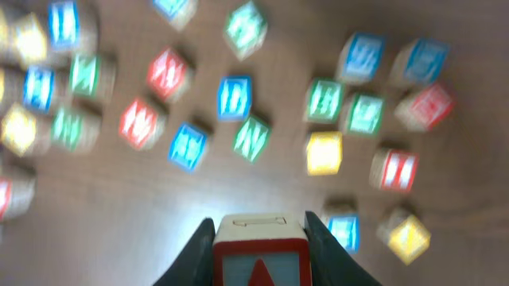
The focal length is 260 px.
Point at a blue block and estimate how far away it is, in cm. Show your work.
Pixel: (188, 145)
Opposite edges: (178, 165), (198, 129)
Size in pixels = √((198 - 178)² + (165 - 129)²) = 41 px
Real size ≈ 4.2 cm
Distance = focal length · real size / size in pixels = 260 · 4.2 / 41 = 26.6 cm
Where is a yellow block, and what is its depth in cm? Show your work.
Pixel: (324, 145)
Opposite edges: (307, 153), (341, 153)
Size in pixels = 341 - 307 = 34 px
Real size ≈ 3.3 cm
Distance = focal length · real size / size in pixels = 260 · 3.3 / 34 = 25.2 cm
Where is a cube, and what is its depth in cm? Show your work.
Pixel: (234, 92)
Opposite edges: (218, 98), (251, 98)
Size in pixels = 251 - 218 = 33 px
Real size ≈ 3.3 cm
Distance = focal length · real size / size in pixels = 260 · 3.3 / 33 = 26.0 cm
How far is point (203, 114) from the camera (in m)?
0.288
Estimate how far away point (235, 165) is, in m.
0.290
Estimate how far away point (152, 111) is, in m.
0.269
